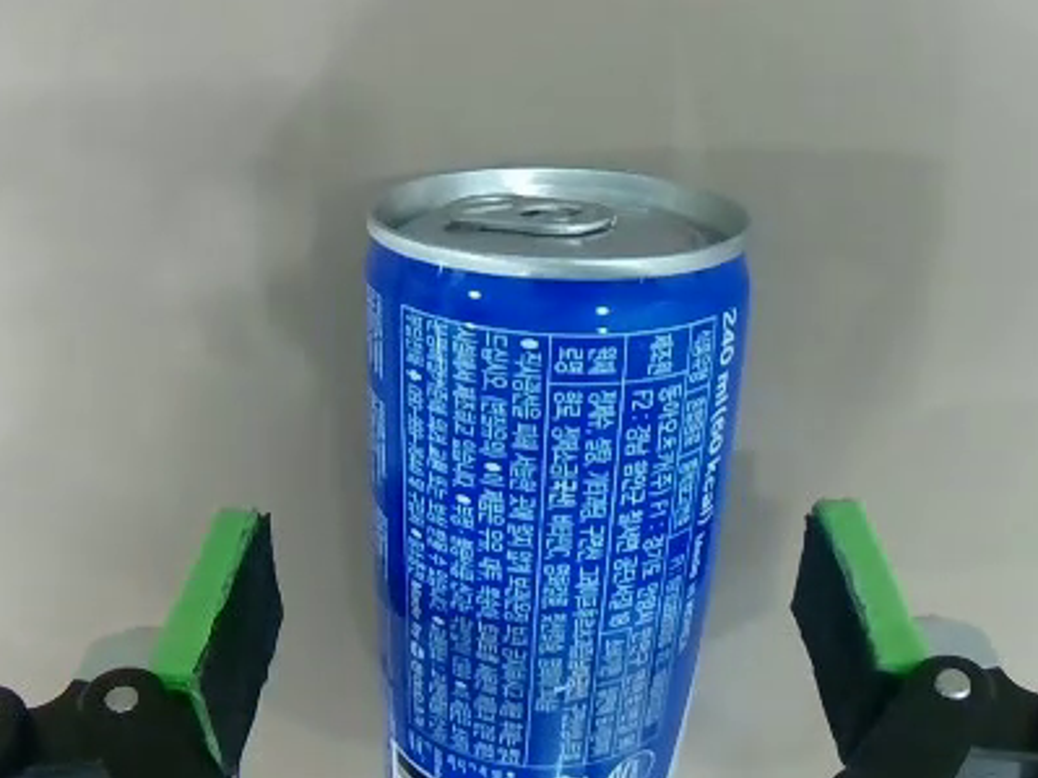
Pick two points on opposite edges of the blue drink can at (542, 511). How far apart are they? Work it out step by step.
True size ≈ 4.7 cm
Endpoints: (375, 511), (721, 511)
Size in the image = 721 - 375 = 346 px
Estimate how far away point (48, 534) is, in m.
0.18
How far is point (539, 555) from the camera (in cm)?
11.3
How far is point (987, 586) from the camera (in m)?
0.16
